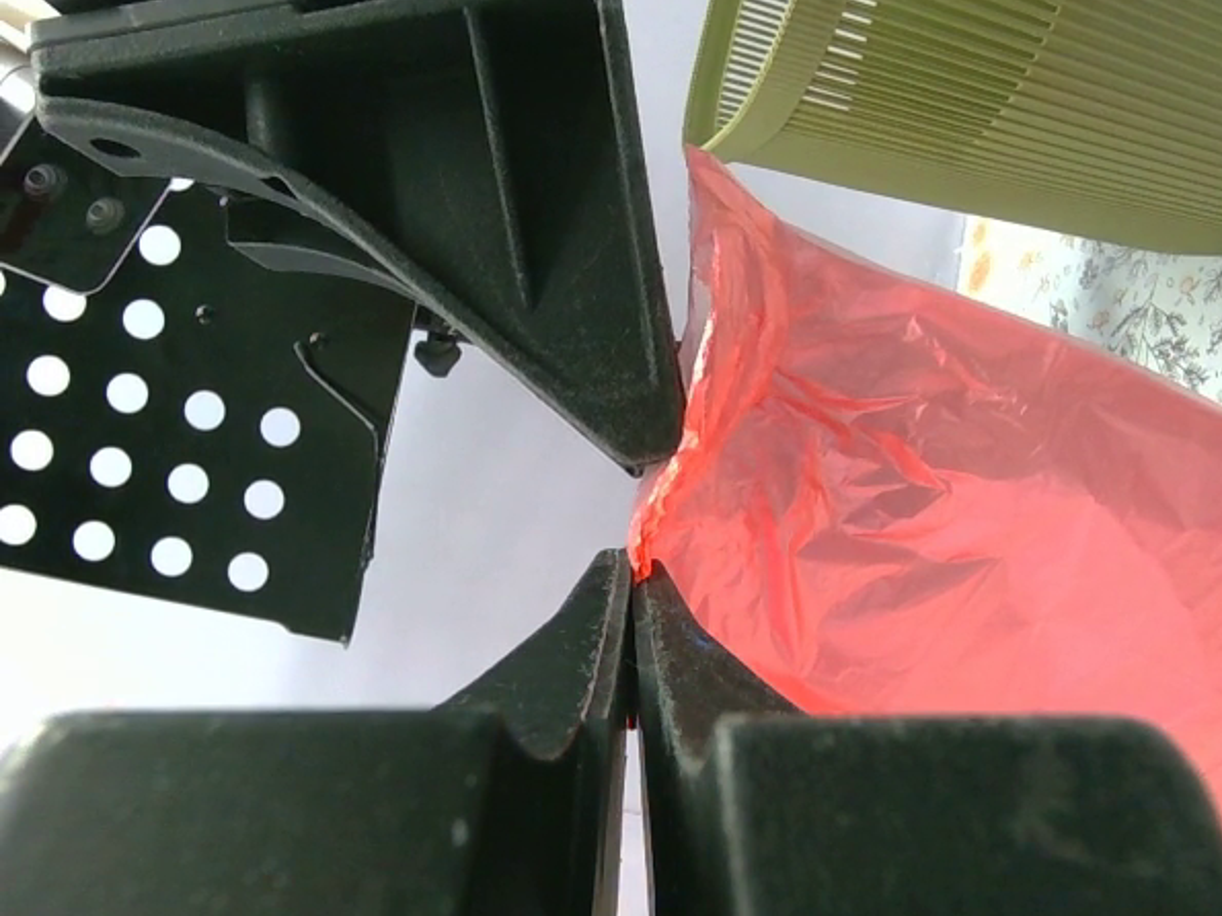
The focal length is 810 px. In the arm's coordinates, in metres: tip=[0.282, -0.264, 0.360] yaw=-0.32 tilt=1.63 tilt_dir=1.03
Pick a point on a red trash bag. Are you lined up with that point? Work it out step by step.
Red trash bag: at (929, 506)
Spot straight below the gripper: (720, 587)
Offset right in the image ~ 0.009 m
Offset up in the image ~ 0.029 m
Image right, in the arm's axes = (cos(yaw), sin(yaw)) = (cos(-0.32), sin(-0.32)) = (0.949, -0.315)
Image up, in the arm's axes = (-sin(yaw), cos(yaw)) = (0.315, 0.949)
Move = offset right * image right + offset up * image up = 0.009 * (0.949, -0.315) + 0.029 * (0.315, 0.949) = (0.018, 0.025) m
Target = tip + move = (0.282, -0.264) + (0.018, 0.025) = (0.300, -0.239) m
Distance to move = sqrt(0.018**2 + 0.025**2) = 0.031 m
Lined up (within 0.02 m)? 0.031 >= 0.02, so no
